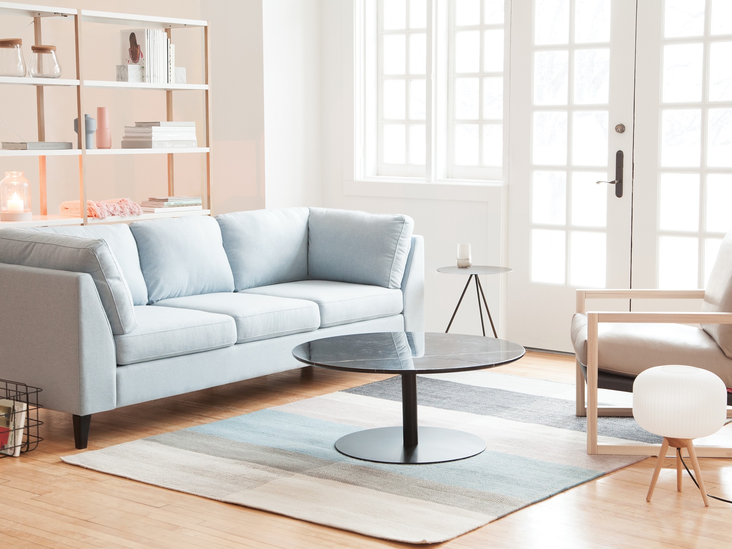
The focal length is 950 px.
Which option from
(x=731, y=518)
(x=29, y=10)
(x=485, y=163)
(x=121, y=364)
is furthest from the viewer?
(x=485, y=163)

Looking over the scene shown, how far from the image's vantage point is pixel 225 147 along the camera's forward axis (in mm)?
6344

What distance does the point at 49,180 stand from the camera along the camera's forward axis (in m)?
6.22

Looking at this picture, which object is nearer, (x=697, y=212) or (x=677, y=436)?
(x=677, y=436)

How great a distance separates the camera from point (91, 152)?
5.09 meters

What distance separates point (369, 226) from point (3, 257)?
1959mm

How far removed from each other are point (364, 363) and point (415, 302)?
6.16 ft

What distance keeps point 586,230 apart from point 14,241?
3088 mm

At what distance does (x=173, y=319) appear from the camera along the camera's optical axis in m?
4.05

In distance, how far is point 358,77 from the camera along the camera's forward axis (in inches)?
248

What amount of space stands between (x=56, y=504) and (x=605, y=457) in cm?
196

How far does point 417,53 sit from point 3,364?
3343mm

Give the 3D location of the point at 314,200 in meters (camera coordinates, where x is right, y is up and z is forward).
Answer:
(-0.35, 0.51, 6.53)

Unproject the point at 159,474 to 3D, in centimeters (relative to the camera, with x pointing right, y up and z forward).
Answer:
(-74, -72, 341)

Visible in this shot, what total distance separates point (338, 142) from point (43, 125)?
6.76 ft

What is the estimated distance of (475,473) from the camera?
3371mm

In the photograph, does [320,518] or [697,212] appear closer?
[320,518]

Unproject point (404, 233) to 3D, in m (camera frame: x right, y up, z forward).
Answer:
(0.21, 0.22, 5.14)

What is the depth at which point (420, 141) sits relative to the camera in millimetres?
6211

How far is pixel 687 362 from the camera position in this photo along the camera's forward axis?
11.6 feet

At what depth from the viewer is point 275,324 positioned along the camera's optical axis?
443cm

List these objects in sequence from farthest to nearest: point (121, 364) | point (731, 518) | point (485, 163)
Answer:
point (485, 163) → point (121, 364) → point (731, 518)

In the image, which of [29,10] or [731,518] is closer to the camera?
[731,518]
